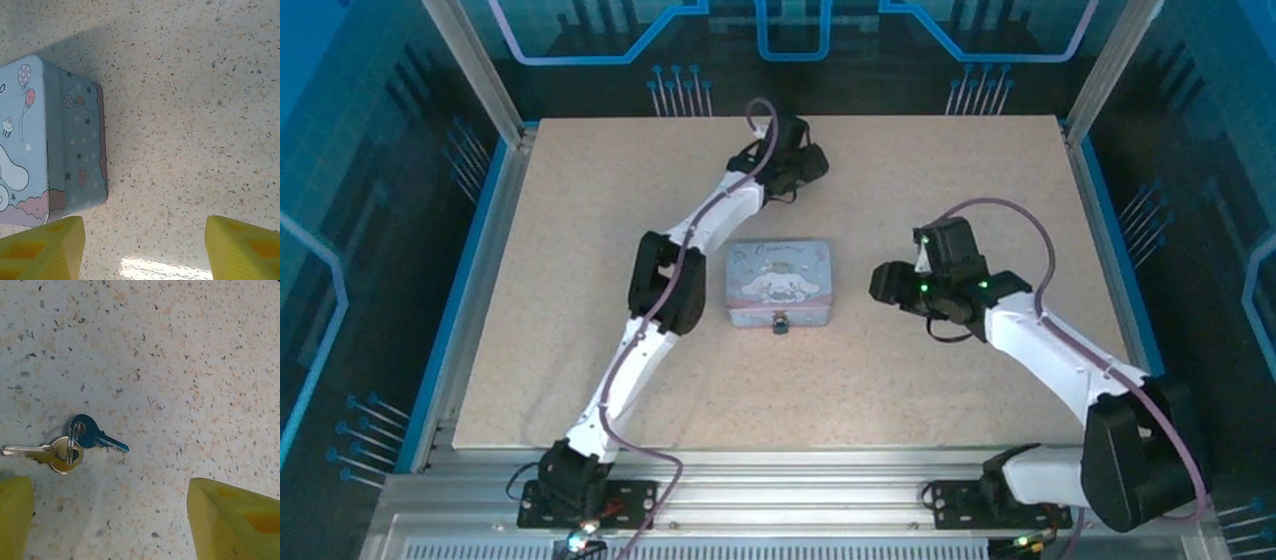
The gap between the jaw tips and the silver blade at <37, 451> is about 1.2 inches.
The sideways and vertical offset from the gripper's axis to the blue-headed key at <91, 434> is 0.3 inches left and 0.2 inches up.
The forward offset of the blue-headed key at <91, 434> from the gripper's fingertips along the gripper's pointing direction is 1.0 inches.
